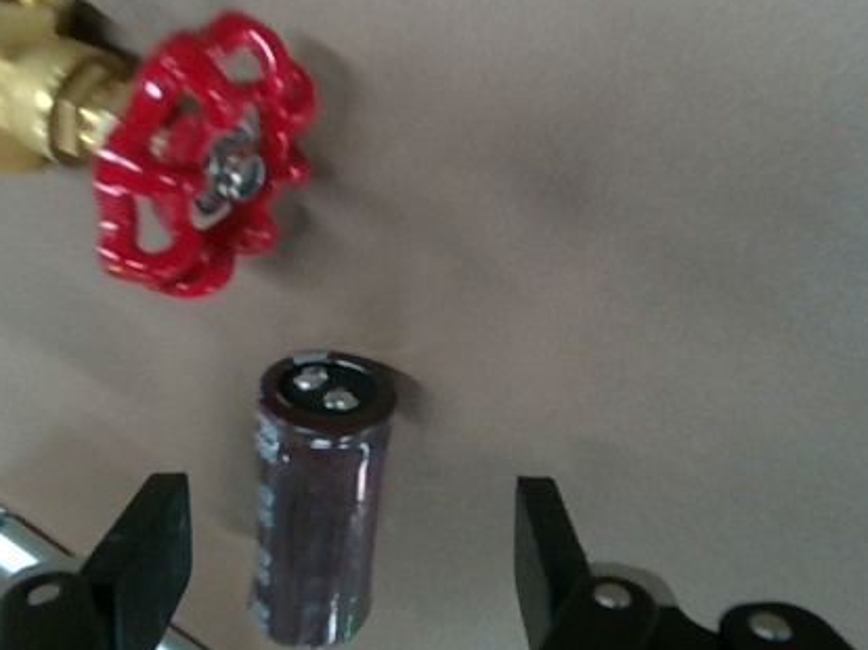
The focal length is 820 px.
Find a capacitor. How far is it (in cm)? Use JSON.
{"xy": [326, 401], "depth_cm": 17.0}
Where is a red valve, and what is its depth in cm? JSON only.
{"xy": [200, 145], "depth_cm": 12.9}
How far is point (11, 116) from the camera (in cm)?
14.8
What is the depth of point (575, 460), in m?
0.187
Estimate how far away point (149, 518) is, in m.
0.137
